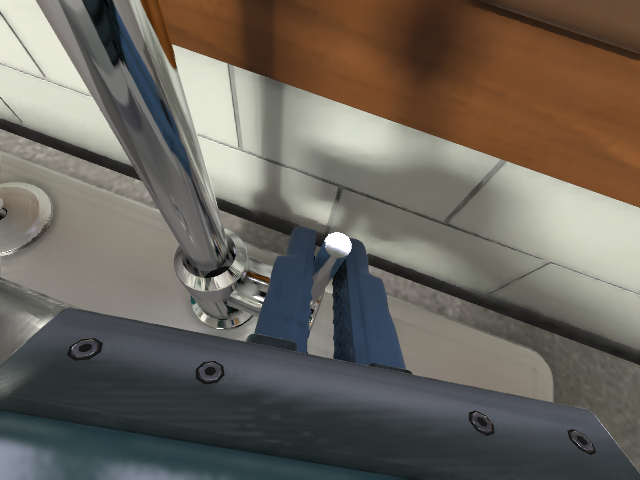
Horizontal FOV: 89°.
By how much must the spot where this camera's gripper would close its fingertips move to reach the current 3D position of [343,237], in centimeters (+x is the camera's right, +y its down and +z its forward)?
(0.6, -0.6, -3.6)

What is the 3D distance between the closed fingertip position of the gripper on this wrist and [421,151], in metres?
0.084

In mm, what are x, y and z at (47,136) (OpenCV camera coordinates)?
(-272, -103, 324)

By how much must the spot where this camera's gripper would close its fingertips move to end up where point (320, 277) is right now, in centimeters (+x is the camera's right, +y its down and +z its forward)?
(-0.2, 1.0, -1.7)

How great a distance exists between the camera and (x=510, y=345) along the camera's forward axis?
10.53 inches

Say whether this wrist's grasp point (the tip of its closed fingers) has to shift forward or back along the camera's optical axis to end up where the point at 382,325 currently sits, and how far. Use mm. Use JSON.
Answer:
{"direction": "back", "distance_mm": 55}

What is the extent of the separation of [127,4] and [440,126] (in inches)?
5.03

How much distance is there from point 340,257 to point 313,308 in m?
0.088

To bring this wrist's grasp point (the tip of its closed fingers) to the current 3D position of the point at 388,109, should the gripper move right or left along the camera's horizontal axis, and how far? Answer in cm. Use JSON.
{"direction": "right", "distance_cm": 3.0}

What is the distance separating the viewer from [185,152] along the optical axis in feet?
0.334

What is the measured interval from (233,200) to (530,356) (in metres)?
0.288

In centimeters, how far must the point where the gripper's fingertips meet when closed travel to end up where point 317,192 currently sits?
10.6

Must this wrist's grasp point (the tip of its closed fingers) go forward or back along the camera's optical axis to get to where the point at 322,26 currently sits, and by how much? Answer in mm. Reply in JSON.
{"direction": "back", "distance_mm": 23}

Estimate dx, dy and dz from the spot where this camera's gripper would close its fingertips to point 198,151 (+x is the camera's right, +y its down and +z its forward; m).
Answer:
(-0.043, -0.035, -0.043)

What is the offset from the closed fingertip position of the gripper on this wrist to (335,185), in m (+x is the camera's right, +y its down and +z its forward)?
(0.009, -0.045, 0.083)

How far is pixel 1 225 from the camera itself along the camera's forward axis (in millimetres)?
252

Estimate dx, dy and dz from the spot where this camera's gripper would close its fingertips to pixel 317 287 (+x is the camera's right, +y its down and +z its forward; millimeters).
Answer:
(-3, 16, -4)

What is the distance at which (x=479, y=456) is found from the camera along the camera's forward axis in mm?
54

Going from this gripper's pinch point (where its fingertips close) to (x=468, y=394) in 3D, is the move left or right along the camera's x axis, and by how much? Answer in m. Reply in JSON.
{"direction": "right", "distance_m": 0.028}

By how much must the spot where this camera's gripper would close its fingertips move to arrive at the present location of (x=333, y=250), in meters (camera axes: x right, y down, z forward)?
(0.003, -0.002, -0.038)
